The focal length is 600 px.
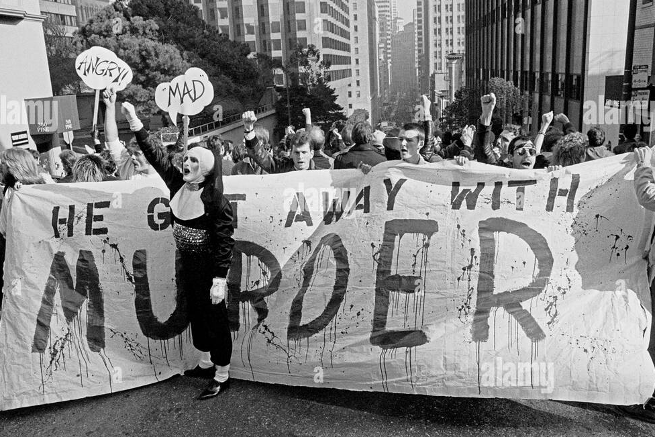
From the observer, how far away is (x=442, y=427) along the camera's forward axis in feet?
13.5

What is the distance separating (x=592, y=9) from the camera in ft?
84.6

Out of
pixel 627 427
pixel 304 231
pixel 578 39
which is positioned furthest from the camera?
pixel 578 39

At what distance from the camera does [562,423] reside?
4116 millimetres

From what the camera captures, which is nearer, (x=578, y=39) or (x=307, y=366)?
(x=307, y=366)

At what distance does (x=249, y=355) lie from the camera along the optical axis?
15.5 ft

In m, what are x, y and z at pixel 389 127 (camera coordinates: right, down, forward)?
(0.96, -1.40, 9.33)

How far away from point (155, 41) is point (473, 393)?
45329mm

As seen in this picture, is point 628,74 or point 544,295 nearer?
point 544,295

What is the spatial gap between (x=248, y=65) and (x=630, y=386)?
53.6 metres

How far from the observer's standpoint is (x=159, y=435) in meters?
4.17

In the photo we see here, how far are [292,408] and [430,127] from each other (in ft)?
12.5

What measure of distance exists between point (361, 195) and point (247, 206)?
3.07 ft

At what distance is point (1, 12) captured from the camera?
60.0ft

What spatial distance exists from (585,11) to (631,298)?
26.0 metres

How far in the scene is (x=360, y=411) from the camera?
436cm

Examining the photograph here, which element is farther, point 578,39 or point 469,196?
point 578,39

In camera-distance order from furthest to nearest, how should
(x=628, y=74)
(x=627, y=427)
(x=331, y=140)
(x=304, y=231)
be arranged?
(x=628, y=74), (x=331, y=140), (x=304, y=231), (x=627, y=427)

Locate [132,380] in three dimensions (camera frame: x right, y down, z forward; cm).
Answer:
(-157, 131, 480)

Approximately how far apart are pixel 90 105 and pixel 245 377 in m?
32.1

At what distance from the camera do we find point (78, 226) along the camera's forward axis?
492 cm

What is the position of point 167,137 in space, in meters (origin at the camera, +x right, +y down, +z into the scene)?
(-2.66, -1.33, 9.97)

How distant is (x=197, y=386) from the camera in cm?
480
